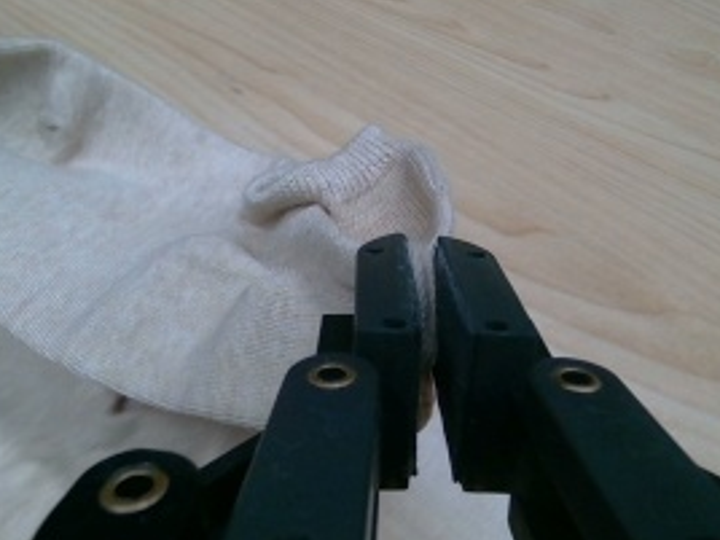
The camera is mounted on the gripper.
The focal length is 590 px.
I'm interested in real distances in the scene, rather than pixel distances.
Prompt: How far would I have to move to get from point [71, 468] to point [715, 433] in a straight line?
Response: 17.4 centimetres

Prompt: I want to know how far point [71, 468] is from the camera.
Response: 14.0 centimetres

Prompt: camera to point [715, 433] distance pls
Response: 16.6 centimetres

Prompt: Is point [474, 114] more than 50 centimetres from where the picture was taken?
Response: No

Prompt: Next, the distance between point [546, 511] and point [428, 355].
Response: 3.2 centimetres

Prompt: Can you tell if point [546, 511] is closer to the camera than point [589, 216]?
Response: Yes

